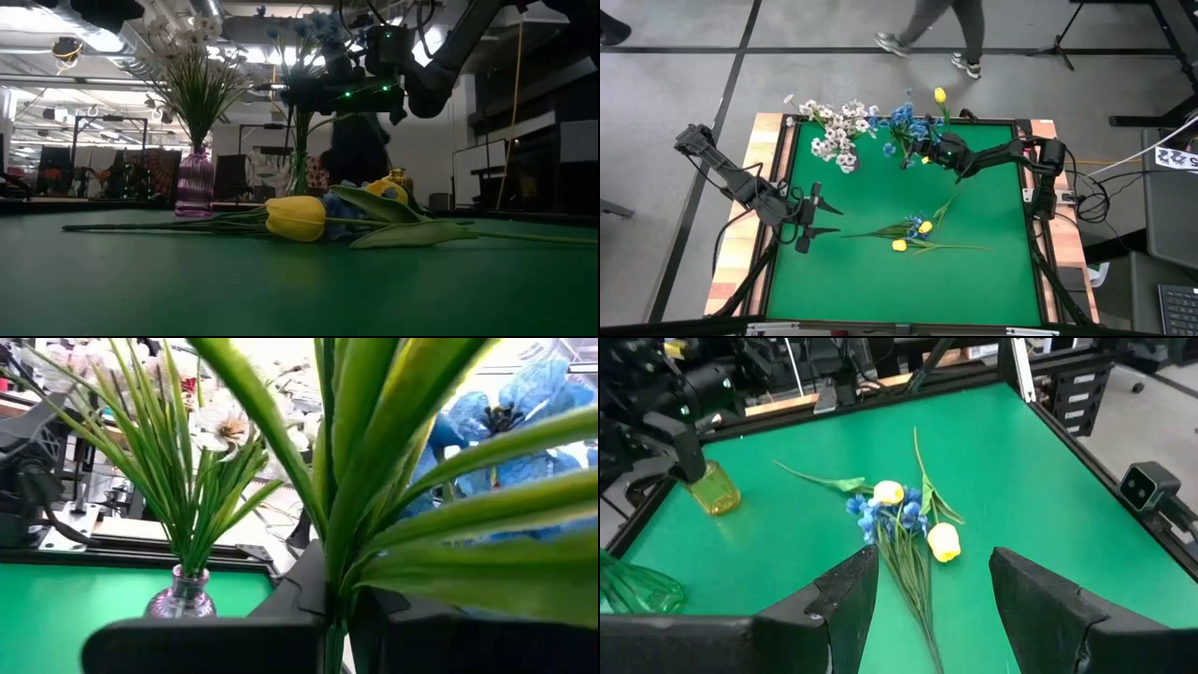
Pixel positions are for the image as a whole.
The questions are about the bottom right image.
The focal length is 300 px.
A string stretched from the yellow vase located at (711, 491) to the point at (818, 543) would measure 8.5 in.
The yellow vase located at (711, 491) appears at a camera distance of 19.3 in.
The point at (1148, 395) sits 81.6 in from the camera.
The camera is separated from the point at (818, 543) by 16.9 in.
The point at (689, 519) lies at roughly 20.6 in from the camera.
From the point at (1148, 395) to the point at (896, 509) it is 99.4 in.
